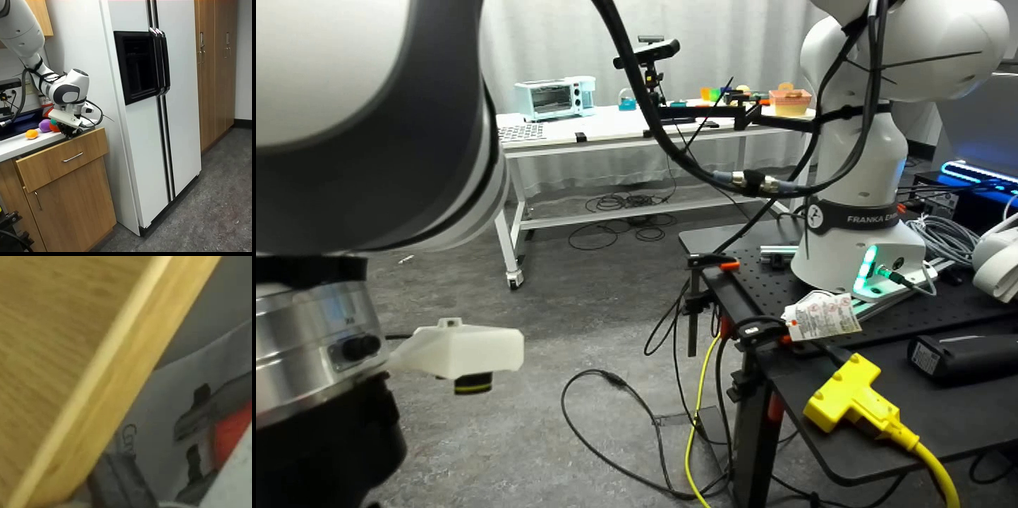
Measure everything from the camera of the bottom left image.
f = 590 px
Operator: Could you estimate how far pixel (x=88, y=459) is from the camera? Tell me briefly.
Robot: 15.7 cm from the camera.
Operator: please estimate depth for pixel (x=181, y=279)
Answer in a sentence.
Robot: That's 15.3 cm.
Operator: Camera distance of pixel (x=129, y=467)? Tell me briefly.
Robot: About 15.9 cm from the camera.
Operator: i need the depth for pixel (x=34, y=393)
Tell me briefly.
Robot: Somewhere near 15.6 cm.
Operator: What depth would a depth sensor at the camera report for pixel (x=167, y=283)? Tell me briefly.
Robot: 15.0 cm.
